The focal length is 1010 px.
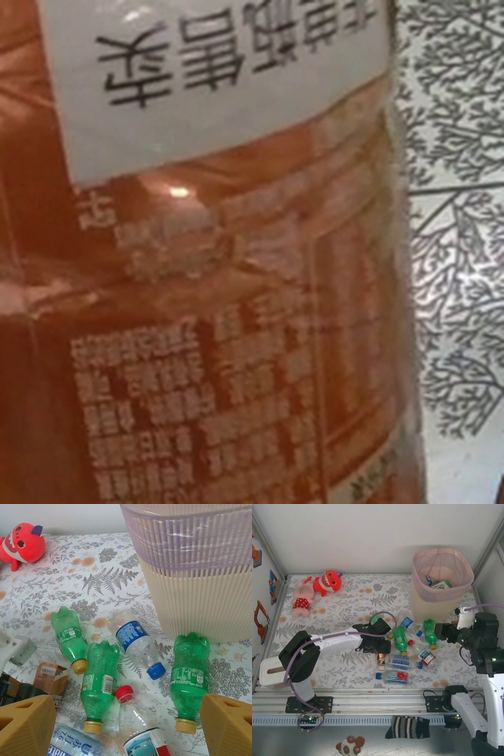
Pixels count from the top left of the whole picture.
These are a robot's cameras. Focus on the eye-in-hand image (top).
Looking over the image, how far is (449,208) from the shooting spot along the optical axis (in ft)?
0.480

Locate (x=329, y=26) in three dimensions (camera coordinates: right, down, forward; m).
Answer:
(0.005, -0.015, 0.065)

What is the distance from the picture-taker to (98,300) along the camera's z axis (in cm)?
6.4

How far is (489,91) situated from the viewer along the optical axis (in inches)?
5.65

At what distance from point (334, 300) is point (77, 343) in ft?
0.061

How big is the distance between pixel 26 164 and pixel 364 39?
2.4 cm

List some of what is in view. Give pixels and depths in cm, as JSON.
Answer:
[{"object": "brown bottle", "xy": [103, 300], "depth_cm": 6.4}]

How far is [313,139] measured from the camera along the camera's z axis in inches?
2.65

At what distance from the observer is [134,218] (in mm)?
63

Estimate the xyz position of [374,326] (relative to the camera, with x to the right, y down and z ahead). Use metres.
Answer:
(0.009, 0.005, 0.078)

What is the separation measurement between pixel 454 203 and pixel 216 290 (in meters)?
0.086

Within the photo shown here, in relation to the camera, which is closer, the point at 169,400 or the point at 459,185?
the point at 169,400

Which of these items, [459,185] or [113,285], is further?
[459,185]

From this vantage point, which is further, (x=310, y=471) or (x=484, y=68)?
(x=484, y=68)

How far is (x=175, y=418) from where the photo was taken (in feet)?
0.227

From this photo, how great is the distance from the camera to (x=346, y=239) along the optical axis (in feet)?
0.237

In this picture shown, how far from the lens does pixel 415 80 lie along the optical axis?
0.457ft
